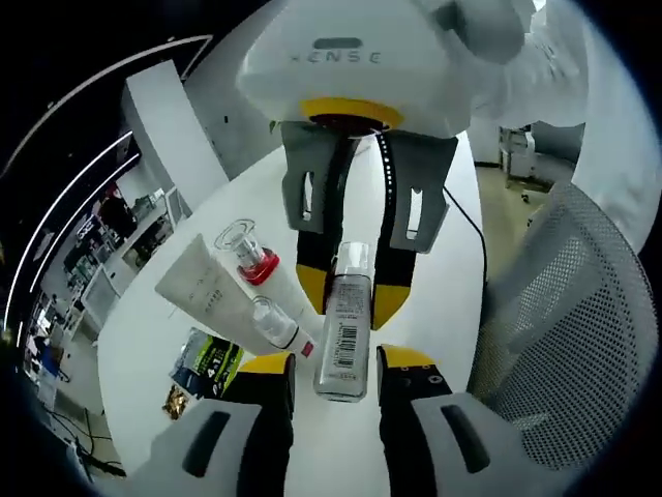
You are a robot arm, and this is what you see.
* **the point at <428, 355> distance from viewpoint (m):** 0.202
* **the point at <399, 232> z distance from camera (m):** 0.109
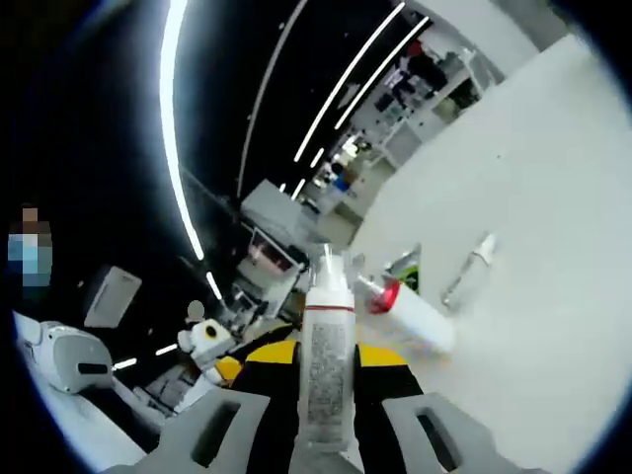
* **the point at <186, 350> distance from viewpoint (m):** 0.253
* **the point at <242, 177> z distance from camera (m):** 3.925
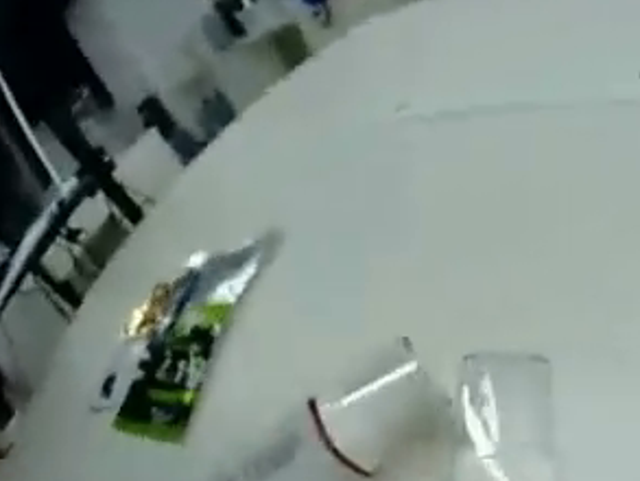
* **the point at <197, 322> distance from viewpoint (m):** 0.318
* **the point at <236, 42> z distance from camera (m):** 3.442
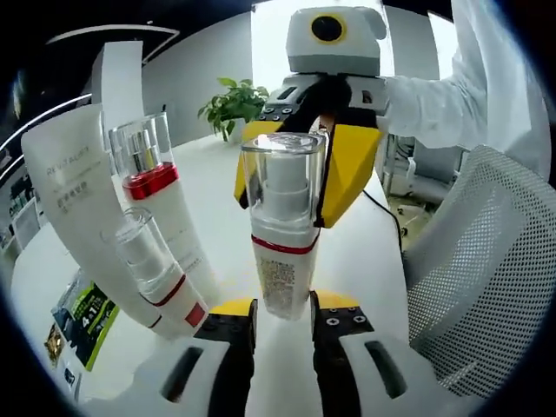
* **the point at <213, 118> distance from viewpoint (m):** 0.816
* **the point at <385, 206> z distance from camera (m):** 0.294
